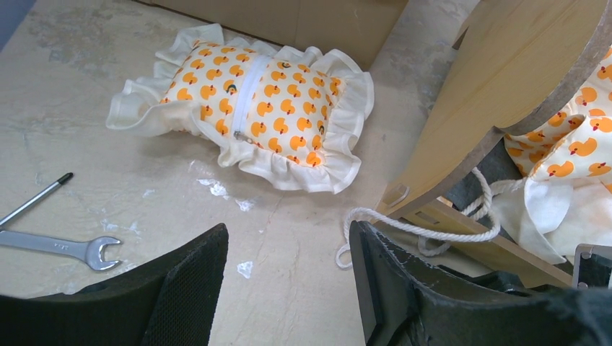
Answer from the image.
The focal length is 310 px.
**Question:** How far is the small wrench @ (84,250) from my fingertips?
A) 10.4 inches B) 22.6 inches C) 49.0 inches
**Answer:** A

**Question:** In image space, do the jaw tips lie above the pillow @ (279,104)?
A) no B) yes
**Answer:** A

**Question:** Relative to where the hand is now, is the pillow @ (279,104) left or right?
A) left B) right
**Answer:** A

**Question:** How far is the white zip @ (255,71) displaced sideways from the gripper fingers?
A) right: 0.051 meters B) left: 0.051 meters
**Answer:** B

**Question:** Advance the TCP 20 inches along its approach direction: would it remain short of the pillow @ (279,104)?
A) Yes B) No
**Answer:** B

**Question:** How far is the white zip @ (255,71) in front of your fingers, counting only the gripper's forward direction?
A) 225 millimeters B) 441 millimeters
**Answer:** A

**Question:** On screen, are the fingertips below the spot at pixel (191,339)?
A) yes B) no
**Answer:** B

